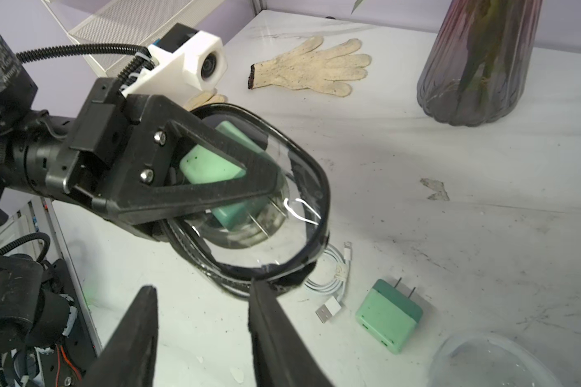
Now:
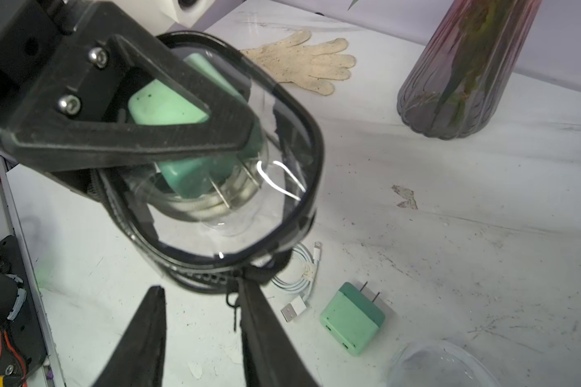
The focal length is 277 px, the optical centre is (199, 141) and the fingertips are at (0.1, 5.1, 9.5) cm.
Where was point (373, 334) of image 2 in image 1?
[411, 329]
